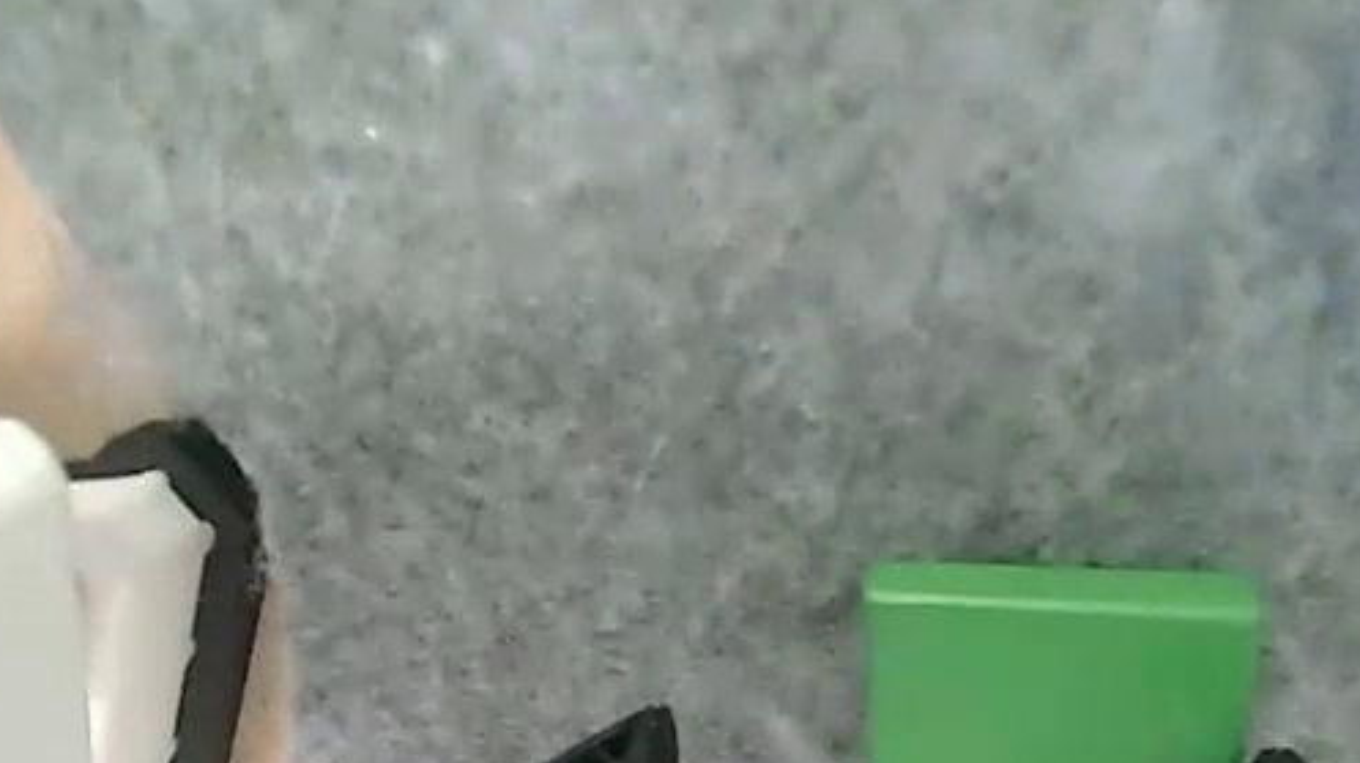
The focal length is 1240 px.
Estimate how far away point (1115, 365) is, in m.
0.11
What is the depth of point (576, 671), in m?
0.14
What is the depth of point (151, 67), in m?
0.12
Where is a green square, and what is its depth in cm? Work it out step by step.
Position in the image: (1060, 709)
Edge pixels: (869, 732), (1241, 744)
Apparent size = √((1241 - 869)² + (744 - 732)²) = 372 px
Real size ≈ 3.4 cm
Distance = focal length × real size / apparent size = 1240 × 3.4 / 372 = 11.3 cm
